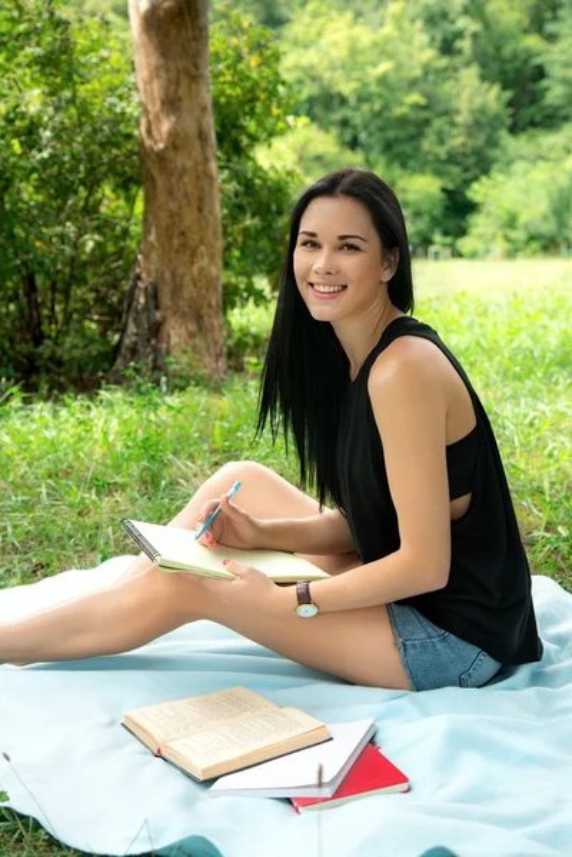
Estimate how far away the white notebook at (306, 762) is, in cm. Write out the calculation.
Edge pixels: (215, 795), (371, 719)
Physical size ≈ 34.2 cm
Size in the image = √((371 - 215)² + (795 - 719)²) = 174 px
Focal length ≈ 1080 px
Depth = focal length · physical size / size in the image = 1080 · 34.2 / 174 = 212.3 cm
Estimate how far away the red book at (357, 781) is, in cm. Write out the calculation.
Edge pixels: (290, 802), (407, 777)
Physical size ≈ 23.6 cm
Size in the image = √((407 - 290)² + (802 - 777)²) = 120 px
Depth = focal length · physical size / size in the image = 1080 · 23.6 / 120 = 212.4 cm
